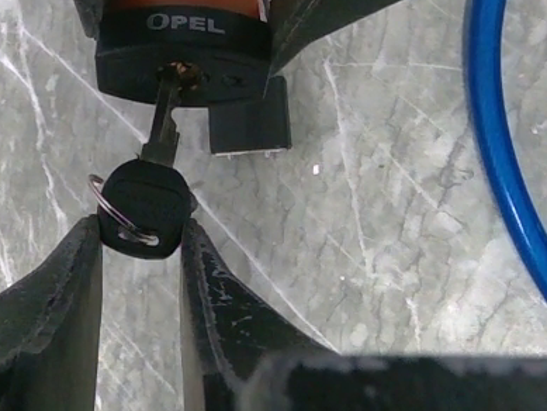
camera depth of the spot at (528,332)	0.267m
distance from camera to the spot at (383,121)	0.266m
depth at the spot at (353,144)	0.269m
the spot at (509,97) compared to the spot at (211,83), nearer	The spot at (211,83)
